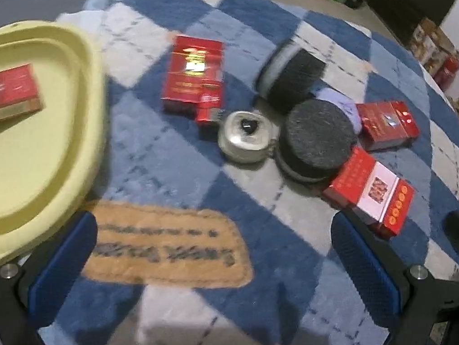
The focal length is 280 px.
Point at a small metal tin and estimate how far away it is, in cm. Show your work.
Location: (246, 136)
Edge pixels: (217, 137), (273, 137)
Size in the image = 273 - 217 = 56 px
Actual size: about 5.1 cm
Distance from the camera = focal length * actual size / size in the image = 280 * 5.1 / 56 = 25.5 cm
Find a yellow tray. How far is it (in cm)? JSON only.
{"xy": [3, 197], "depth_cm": 19.1}
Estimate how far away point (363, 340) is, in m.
0.167
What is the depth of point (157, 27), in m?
0.343
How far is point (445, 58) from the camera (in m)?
1.027
